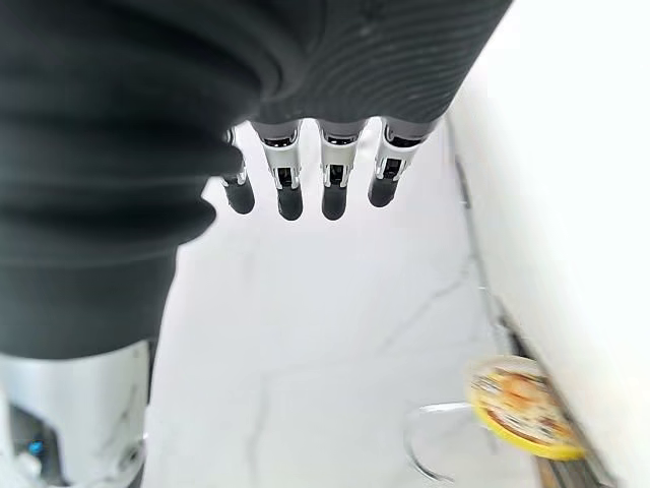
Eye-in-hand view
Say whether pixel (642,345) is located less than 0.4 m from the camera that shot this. Yes
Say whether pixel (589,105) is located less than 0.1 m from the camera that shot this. No
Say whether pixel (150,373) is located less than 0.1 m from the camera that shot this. Yes
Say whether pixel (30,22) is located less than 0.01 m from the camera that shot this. No
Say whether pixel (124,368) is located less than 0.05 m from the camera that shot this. No
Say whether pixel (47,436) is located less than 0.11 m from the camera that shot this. Yes
